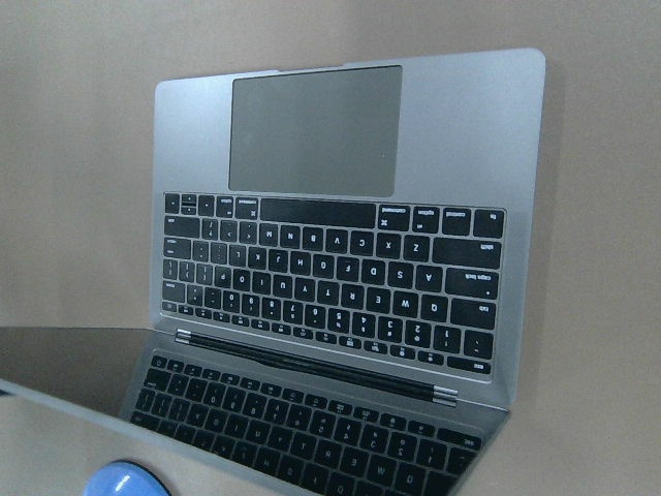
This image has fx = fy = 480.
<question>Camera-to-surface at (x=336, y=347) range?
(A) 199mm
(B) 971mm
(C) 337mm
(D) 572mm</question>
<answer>C</answer>
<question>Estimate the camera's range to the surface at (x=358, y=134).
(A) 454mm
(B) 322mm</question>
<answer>B</answer>
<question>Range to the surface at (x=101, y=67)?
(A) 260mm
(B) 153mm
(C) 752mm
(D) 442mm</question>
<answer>D</answer>
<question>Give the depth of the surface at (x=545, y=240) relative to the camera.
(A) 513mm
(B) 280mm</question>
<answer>B</answer>
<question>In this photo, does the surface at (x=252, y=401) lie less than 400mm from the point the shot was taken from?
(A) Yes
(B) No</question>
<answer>A</answer>
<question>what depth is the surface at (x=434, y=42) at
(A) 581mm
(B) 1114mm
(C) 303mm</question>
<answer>C</answer>
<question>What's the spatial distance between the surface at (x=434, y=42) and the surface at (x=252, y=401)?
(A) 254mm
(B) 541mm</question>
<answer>A</answer>
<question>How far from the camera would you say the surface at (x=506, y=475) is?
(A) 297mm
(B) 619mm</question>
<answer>A</answer>
